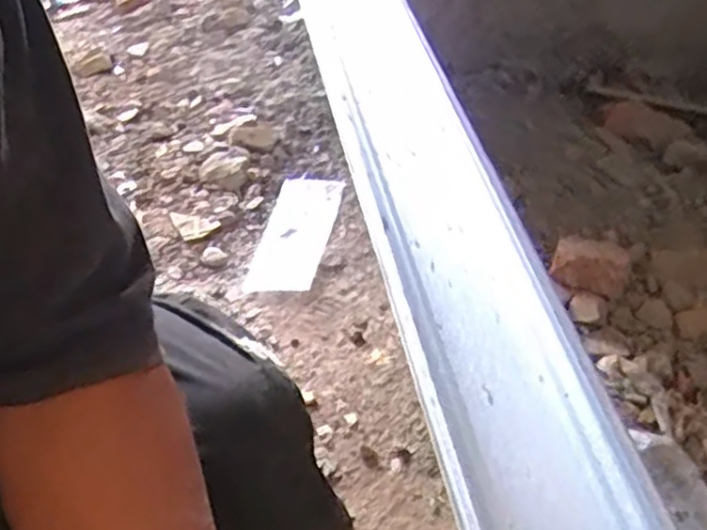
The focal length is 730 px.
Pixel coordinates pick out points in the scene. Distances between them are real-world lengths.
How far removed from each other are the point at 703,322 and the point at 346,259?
16.10 inches

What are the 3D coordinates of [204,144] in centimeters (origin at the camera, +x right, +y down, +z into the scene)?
(-21.5, -17.4, 104.9)

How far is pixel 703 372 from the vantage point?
0.785m

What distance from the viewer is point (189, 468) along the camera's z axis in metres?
0.302

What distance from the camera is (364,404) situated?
713mm

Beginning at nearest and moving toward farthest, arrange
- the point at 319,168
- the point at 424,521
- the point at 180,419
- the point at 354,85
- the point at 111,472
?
the point at 111,472 < the point at 180,419 < the point at 354,85 < the point at 424,521 < the point at 319,168

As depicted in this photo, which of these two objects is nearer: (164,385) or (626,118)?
(164,385)

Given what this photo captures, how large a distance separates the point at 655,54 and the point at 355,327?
0.813 metres

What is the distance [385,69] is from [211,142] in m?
0.585

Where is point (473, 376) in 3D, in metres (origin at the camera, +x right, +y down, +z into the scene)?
(0.058, 0.054, 0.349)

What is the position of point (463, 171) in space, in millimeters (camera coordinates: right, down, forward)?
(68, -58, 448)

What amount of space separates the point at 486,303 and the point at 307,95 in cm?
77.2

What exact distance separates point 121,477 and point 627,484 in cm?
20.2

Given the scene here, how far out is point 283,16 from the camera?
127.0 centimetres

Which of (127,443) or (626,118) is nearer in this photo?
(127,443)

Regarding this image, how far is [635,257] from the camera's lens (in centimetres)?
87.1

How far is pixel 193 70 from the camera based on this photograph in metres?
1.207

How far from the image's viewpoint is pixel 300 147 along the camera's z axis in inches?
40.06

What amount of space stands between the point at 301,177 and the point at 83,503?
735mm

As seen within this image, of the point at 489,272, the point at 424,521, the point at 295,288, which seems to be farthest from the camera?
the point at 295,288

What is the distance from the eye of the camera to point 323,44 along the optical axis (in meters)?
0.571

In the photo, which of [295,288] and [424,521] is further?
[295,288]

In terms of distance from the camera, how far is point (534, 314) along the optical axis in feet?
1.183
